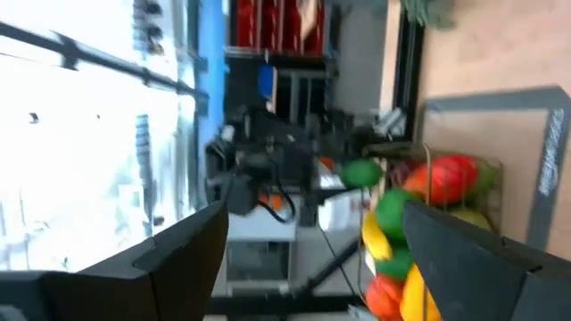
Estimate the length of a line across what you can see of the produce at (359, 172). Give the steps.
True span: about 7.2 cm
Endpoints: (341, 172), (383, 172)
Span in the image = 383 - 341 = 42 px
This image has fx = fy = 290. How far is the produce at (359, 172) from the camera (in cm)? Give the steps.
Distance from the camera = focal length * true span / span in the image = 290 * 7.2 / 42 = 49.7 cm
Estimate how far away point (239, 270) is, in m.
5.523
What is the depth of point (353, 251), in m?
0.631
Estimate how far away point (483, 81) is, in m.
0.413
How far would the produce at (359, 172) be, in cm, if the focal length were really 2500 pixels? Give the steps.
Distance from the camera = focal length * true span / span in the image = 2500 * 7.2 / 42 = 428.6 cm
